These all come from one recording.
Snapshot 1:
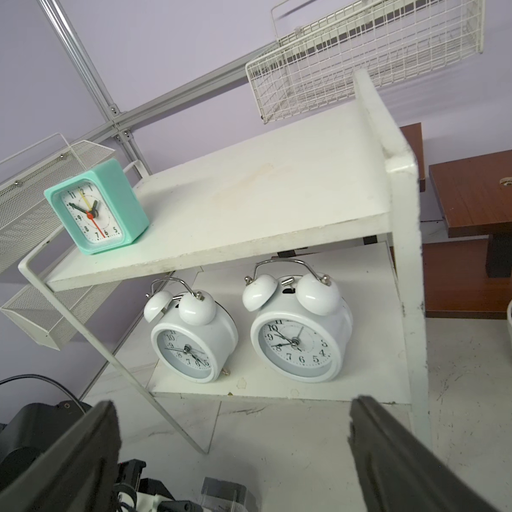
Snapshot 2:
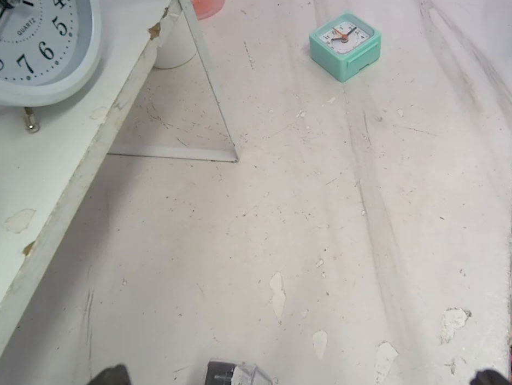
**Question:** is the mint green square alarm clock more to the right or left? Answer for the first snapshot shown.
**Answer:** Left.

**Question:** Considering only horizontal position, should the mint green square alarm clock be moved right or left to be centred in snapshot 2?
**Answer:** Left.

